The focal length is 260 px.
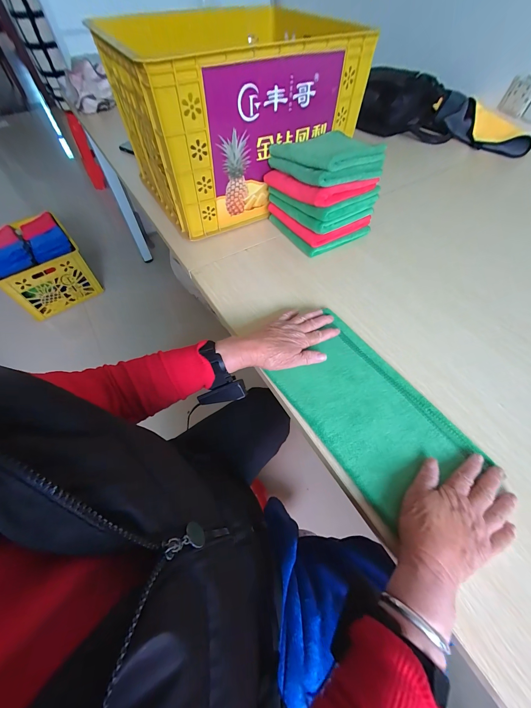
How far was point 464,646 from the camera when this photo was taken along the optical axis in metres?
0.260

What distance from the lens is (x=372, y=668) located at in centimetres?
20.5

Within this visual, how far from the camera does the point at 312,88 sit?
518 millimetres

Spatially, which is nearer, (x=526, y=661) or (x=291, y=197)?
(x=526, y=661)

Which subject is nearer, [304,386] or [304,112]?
[304,386]

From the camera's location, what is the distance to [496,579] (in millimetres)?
288

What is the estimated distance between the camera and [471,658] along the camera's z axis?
0.841ft

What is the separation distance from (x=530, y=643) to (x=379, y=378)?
0.295 m

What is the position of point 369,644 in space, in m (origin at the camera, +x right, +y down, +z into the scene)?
(0.085, 0.236, 0.217)

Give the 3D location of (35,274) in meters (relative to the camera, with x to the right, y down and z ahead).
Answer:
(-1.228, -0.424, 1.391)

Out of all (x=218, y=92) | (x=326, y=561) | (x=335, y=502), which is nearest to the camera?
(x=326, y=561)

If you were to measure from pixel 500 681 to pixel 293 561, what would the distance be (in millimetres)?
242

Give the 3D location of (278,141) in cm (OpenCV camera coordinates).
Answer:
(2.7, -43.2, 53.6)

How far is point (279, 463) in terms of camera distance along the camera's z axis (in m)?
1.033

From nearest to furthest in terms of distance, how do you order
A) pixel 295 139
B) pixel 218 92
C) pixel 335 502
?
pixel 218 92 → pixel 295 139 → pixel 335 502

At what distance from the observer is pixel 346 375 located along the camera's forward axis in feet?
1.324

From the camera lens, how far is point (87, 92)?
1.122 metres

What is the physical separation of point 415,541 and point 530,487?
0.671 ft

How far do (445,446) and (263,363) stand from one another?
0.264 metres

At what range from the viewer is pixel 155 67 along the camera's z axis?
1.281 ft

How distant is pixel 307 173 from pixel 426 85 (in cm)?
99.8

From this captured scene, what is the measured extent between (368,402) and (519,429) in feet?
0.710

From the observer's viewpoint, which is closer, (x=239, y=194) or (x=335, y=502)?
(x=239, y=194)
